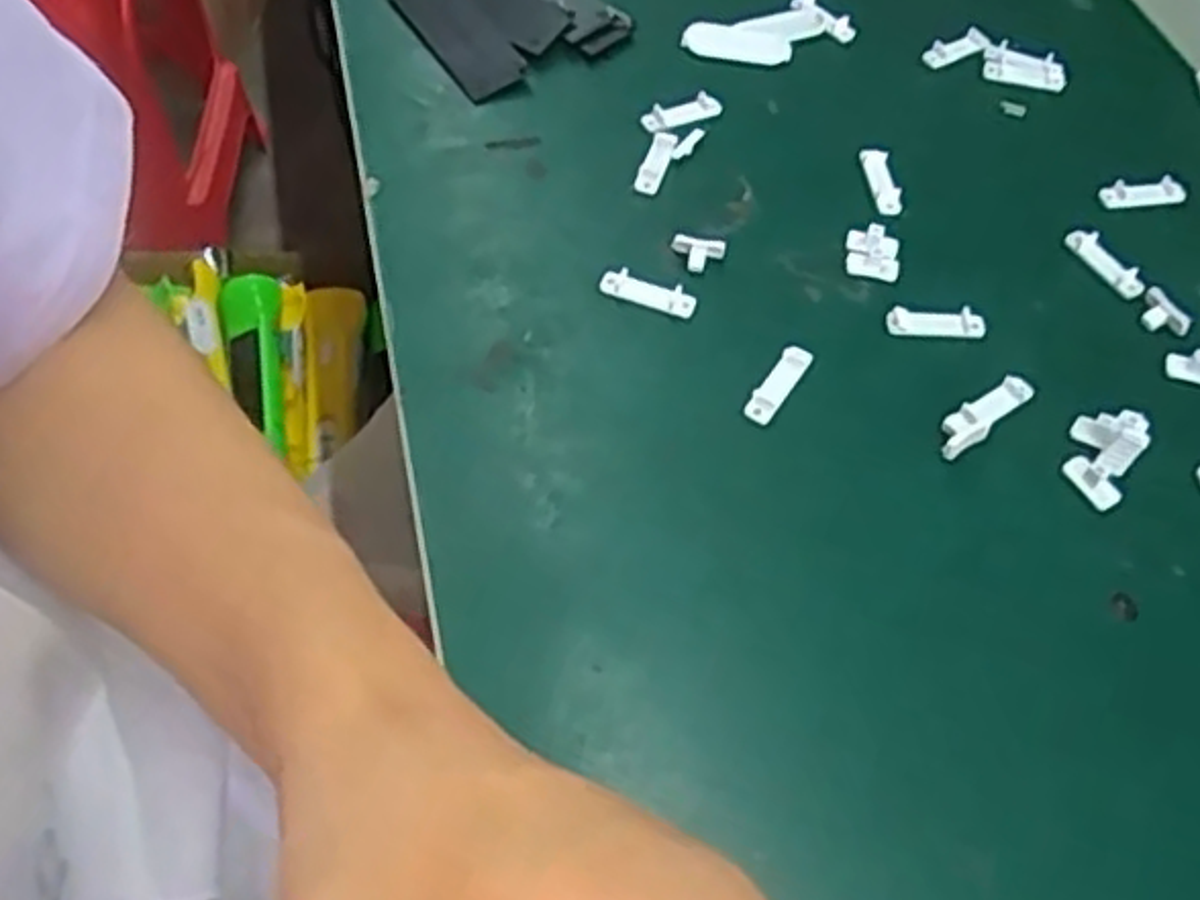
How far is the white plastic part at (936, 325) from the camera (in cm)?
43.1
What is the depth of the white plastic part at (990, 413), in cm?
40.5
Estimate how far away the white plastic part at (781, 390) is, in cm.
40.9
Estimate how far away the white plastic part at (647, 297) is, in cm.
43.3
